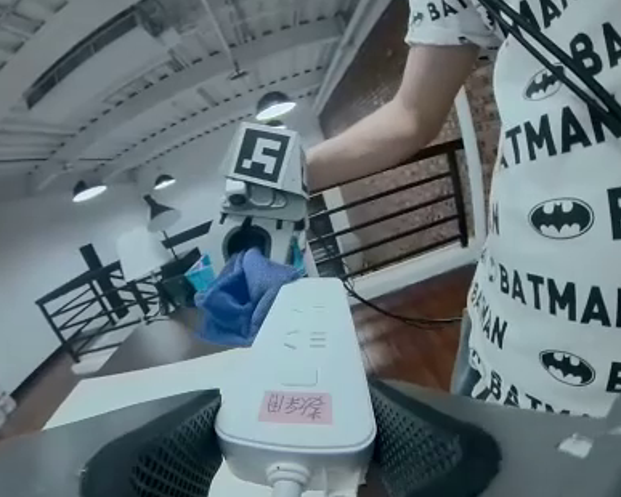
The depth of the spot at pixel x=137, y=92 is 99 inches.
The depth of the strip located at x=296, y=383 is 3 inches.
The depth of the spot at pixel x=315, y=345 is 4 inches.
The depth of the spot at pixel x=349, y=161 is 13 inches.
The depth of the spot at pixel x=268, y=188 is 10 inches.
